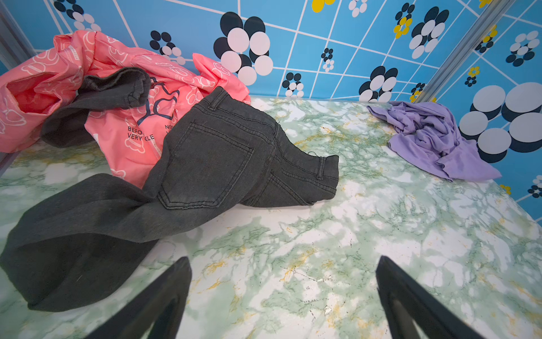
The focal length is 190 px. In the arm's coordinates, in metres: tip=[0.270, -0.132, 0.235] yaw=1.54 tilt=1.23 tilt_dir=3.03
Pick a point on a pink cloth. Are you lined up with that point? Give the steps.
Pink cloth: pixel (179, 93)
Going straight down, the gripper lands at: (241, 322)
Gap right in the image ~ -0.170 m
Gap up in the image ~ 0.322 m
Image right, in the arm's axes = (cos(yaw), sin(yaw)) = (cos(1.54), sin(1.54)) = (0.031, 1.000)
Image up, in the arm's axes = (-sin(yaw), cos(yaw)) = (-1.000, 0.031)
Move = gap right * image right + gap up * image up = -0.170 * (0.031, 1.000) + 0.322 * (-1.000, 0.031) = (-0.327, -0.160) m
Goal = tip + move = (0.270, -0.132) + (-0.327, -0.160) = (-0.057, -0.292) m
Length of the move = sqrt((-0.327)**2 + (-0.160)**2) = 0.364 m
Lined up (within 0.02 m)? 0.364 >= 0.02, so no
